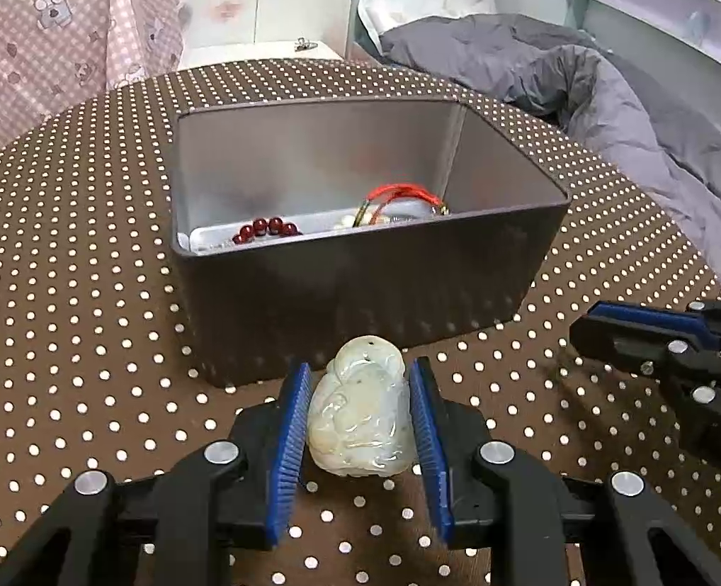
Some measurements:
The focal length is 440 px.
### Who's closer to the camera, point column 659, row 97 or point column 473, row 263? Tell me briefly.
point column 473, row 263

### Say which is more distant from the camera: point column 659, row 342 or point column 487, row 37. Answer in a sentence.
Point column 487, row 37, it's more distant.

### distance from point column 487, row 37 to point column 659, row 97? Tell me briefly.
Roughly 605 millimeters.

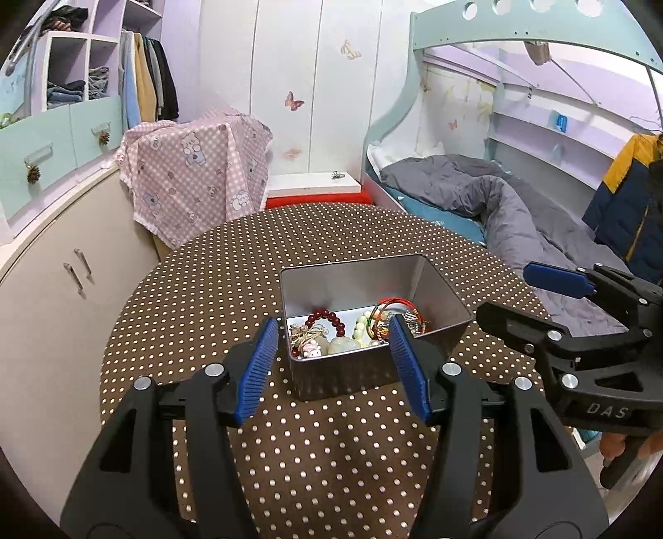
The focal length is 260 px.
### Who's closer to the camera, point column 137, row 268 or point column 435, row 93? Tell me briefly.
point column 137, row 268

### Say which is more distant from the camera: point column 473, row 213 or point column 544, row 260. Answer in a sentence.
Point column 473, row 213, it's more distant.

### distance from point column 544, row 260 to point column 142, row 291? Tell me briefly.
Roughly 1064 millimeters.

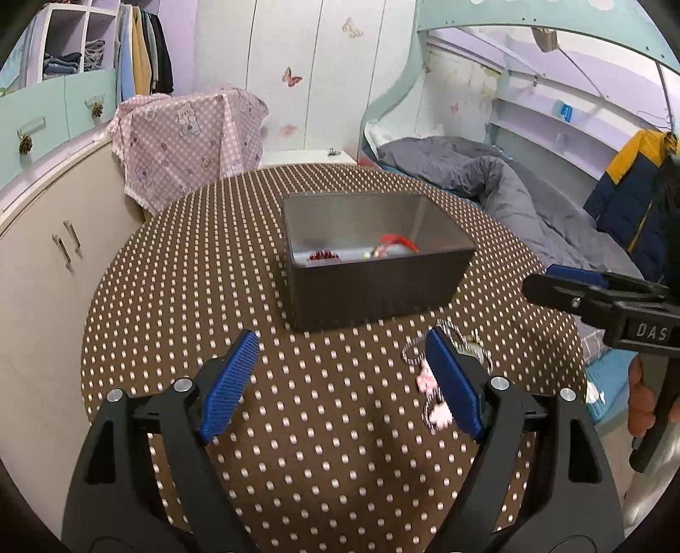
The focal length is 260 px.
### Who's closer to the camera, point column 210, row 409 or point column 250, row 177? Tell me briefly.
point column 210, row 409

### Say which is more distant from the camera: point column 239, row 112 or point column 203, row 356. Answer in a sentence.
Point column 239, row 112, it's more distant.

### distance from point column 239, row 112 to point column 210, row 409? Tell me briefly.
Roughly 1151 millimeters.

